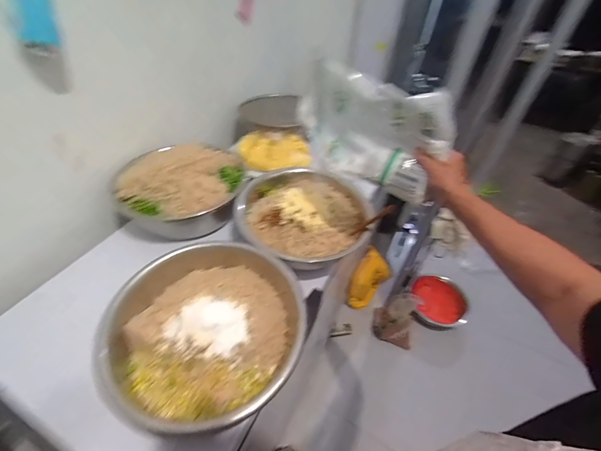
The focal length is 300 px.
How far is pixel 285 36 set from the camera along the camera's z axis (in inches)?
54.04

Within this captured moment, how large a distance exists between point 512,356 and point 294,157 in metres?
1.51

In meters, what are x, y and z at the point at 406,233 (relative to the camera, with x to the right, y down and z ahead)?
(0.754, 0.056, 2.112)

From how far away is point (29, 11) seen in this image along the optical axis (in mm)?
594

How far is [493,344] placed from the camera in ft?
5.19

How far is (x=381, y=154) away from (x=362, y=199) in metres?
0.36

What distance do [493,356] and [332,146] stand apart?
157.0 cm

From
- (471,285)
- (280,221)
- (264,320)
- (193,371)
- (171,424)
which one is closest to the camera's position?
(171,424)

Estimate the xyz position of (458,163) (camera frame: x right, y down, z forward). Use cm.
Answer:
(28.7, -11.3, 53.8)

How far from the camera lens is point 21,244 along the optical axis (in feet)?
2.71

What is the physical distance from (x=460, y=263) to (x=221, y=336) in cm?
149.0

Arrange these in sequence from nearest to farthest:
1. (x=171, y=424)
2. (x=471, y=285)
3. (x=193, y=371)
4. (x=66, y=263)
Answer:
1. (x=171, y=424)
2. (x=193, y=371)
3. (x=66, y=263)
4. (x=471, y=285)

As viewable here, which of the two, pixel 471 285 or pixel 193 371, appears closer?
pixel 193 371

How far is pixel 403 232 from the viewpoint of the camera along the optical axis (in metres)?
2.11

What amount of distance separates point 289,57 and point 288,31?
0.376 ft

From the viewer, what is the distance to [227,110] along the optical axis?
156.7 cm

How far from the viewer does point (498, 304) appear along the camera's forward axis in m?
1.62

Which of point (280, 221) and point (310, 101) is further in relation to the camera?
point (280, 221)

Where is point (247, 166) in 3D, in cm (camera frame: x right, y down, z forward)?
(-21.1, -23.7, 118.6)

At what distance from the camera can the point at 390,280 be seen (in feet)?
5.48

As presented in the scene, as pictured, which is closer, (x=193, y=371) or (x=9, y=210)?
(x=193, y=371)

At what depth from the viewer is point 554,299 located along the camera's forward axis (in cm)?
41.2

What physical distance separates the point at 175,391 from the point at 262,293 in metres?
0.26
